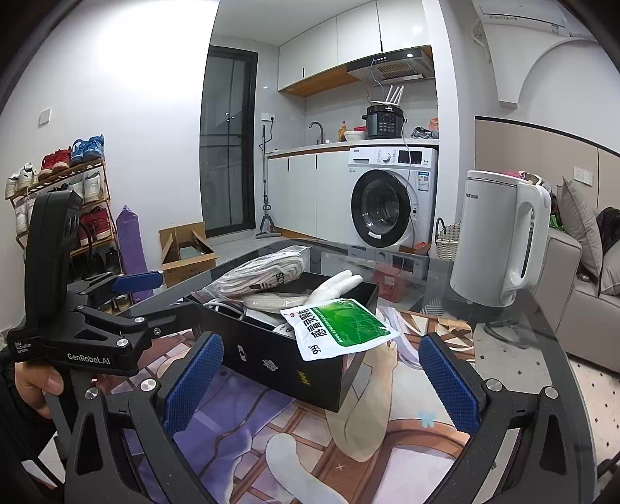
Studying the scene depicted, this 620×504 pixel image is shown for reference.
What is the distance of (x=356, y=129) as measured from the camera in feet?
5.701

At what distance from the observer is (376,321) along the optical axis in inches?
6.88

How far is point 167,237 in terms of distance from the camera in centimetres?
130.3

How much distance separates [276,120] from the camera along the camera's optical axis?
2.231m

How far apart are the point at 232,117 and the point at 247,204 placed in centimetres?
96.8

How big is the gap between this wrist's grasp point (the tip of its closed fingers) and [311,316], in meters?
0.059

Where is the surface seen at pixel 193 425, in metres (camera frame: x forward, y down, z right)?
(0.151, 0.137, -0.112)

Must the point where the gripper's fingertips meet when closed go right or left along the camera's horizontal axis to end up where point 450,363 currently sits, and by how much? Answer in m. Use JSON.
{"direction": "right", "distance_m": 0.050}

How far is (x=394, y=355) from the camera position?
249 millimetres

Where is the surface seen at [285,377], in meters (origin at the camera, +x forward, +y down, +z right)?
(0.188, 0.093, -0.031)

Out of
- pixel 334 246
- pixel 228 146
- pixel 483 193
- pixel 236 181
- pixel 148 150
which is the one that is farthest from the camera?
pixel 236 181

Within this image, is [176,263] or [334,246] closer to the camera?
[334,246]

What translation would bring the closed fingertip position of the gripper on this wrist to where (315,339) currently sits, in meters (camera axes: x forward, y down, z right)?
(0.028, 0.012, -0.005)

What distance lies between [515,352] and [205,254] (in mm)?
1413

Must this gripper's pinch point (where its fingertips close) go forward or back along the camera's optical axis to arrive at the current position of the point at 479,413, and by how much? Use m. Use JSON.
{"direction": "back", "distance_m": 0.076}

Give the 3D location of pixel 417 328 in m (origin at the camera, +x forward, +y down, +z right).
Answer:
(0.292, 0.080, 0.127)

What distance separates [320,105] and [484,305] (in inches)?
105.52

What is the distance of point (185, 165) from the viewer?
1273mm

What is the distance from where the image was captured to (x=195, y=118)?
1.190 metres

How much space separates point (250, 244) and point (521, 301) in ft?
7.326

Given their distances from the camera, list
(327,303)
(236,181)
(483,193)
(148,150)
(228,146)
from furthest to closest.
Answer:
(236,181) > (228,146) > (148,150) > (483,193) > (327,303)

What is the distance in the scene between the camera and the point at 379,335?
156mm

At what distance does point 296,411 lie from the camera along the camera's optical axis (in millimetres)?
181

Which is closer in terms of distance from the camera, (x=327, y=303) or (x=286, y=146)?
(x=327, y=303)

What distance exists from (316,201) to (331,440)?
6.409ft

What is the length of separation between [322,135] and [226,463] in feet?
8.928

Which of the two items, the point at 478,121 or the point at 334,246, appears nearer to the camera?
the point at 334,246
